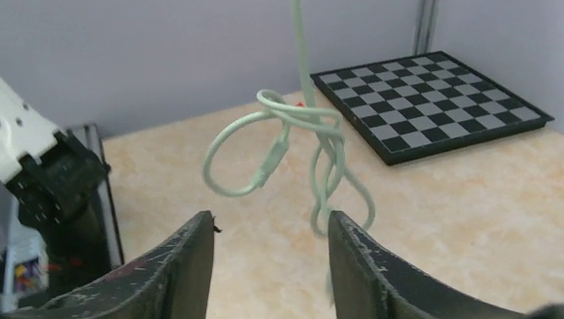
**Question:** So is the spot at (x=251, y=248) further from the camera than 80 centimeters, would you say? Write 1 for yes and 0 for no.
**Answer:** 0

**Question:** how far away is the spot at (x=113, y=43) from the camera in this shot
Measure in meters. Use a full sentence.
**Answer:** The range from the camera to the spot at (x=113, y=43) is 0.713 meters.

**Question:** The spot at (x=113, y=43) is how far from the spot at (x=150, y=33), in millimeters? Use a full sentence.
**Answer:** The 3D distance between the spot at (x=150, y=33) and the spot at (x=113, y=43) comes to 62 millimeters.

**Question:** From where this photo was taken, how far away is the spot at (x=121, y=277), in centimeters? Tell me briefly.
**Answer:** The spot at (x=121, y=277) sits 8.9 centimeters from the camera.

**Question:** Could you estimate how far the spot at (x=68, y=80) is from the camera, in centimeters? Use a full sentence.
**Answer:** In this image, the depth of the spot at (x=68, y=80) is roughly 71.7 centimeters.

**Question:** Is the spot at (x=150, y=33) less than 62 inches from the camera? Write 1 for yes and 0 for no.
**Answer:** 1

